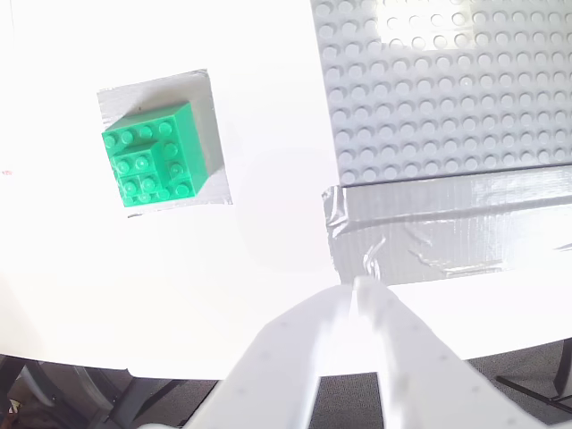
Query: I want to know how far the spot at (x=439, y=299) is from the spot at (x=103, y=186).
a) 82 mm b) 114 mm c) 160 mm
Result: c
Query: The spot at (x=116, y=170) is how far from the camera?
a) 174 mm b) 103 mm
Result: a
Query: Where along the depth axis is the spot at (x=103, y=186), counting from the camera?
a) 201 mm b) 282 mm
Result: a
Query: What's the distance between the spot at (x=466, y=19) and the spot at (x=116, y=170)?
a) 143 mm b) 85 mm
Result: a
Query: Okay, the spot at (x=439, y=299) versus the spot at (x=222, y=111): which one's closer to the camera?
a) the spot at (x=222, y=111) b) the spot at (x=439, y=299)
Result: a
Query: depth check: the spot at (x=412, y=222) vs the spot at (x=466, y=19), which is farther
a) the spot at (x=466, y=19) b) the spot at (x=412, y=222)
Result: b
